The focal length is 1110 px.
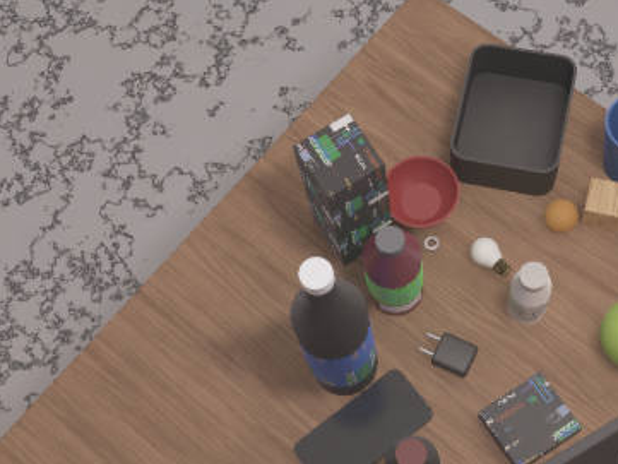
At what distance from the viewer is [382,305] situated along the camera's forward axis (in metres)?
1.247

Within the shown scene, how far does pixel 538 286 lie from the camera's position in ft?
3.780

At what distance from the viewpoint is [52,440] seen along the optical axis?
4.144 feet

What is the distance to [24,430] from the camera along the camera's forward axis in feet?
4.172

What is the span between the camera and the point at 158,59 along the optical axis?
7.252 ft

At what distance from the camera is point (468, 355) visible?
1.225 m

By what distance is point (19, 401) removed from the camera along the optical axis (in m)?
1.977

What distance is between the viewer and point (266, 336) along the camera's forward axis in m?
1.281

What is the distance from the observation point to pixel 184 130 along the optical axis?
7.033 feet
